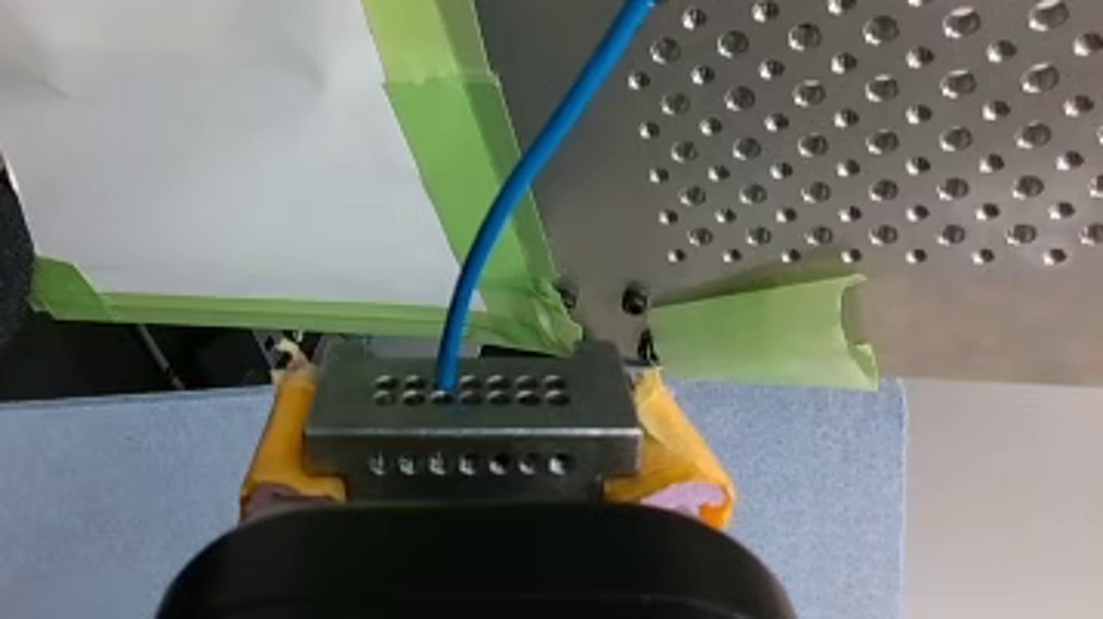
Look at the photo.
> The perforated metal block at (842, 121) — depth? Answer in meters. A rough figure will do.
0.29m.
> How much does the green tape at (774, 334) measure along its longest side? Answer in meters. A rough figure will do.
0.08m.
